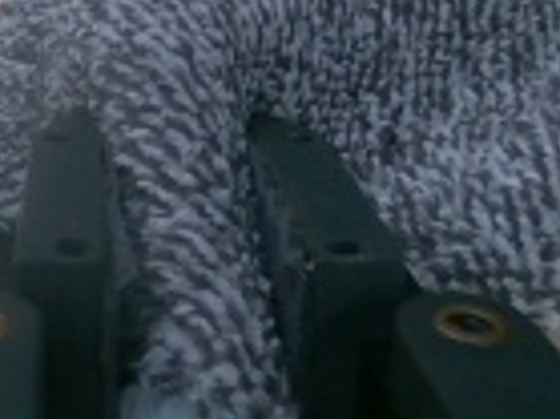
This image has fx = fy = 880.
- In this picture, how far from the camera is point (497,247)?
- Roughly 10.1 cm.
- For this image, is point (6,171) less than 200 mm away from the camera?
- yes
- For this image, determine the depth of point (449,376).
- About 6.8 cm from the camera.
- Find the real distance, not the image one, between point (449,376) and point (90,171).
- Approximately 3.7 cm.
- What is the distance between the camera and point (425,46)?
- 11.3 cm, roughly.
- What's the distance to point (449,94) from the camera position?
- Roughly 11.1 cm.
